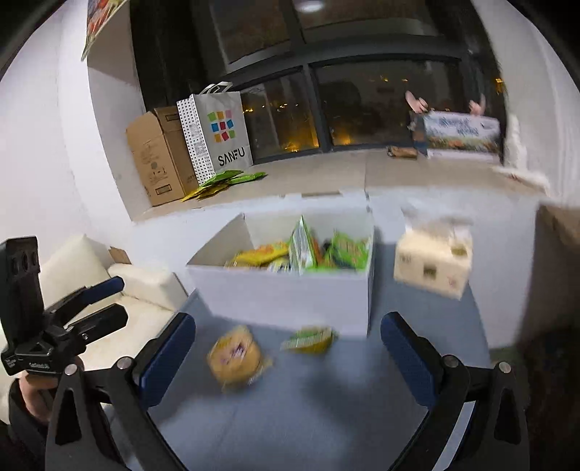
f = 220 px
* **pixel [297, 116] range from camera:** 87.2 centimetres
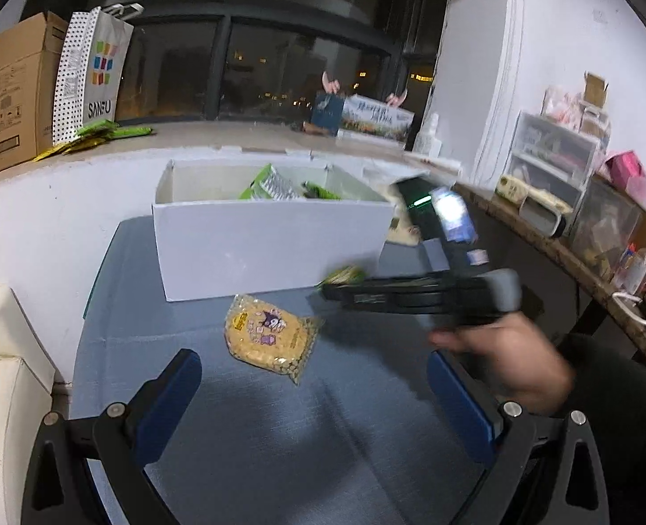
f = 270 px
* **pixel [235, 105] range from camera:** 85.4 centimetres
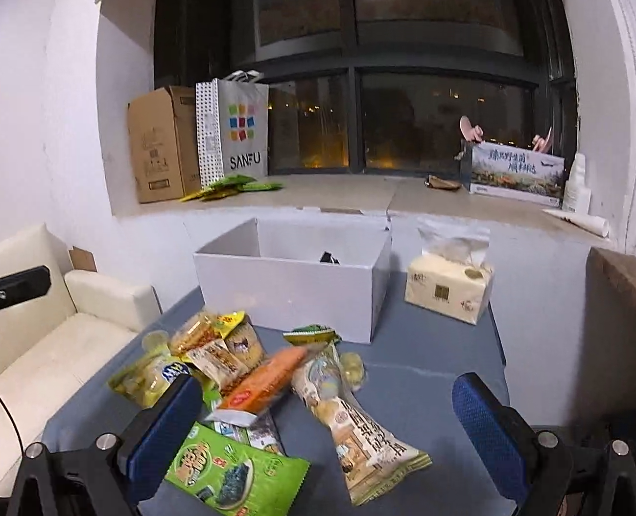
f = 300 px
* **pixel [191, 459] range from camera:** 21.8 centimetres
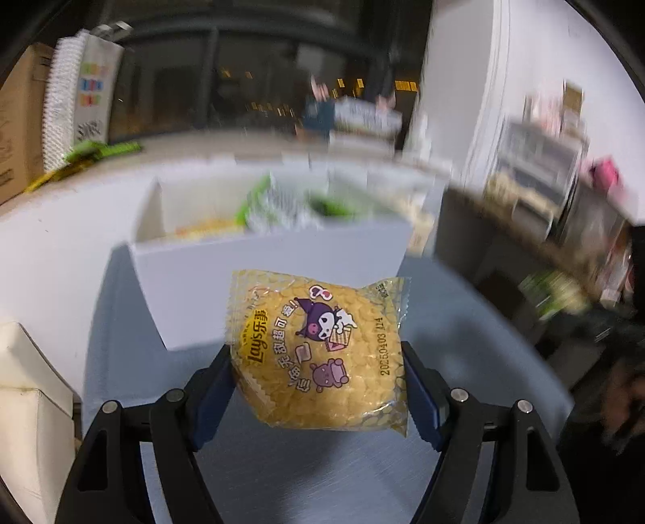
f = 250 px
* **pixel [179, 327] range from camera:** 20.2 centimetres
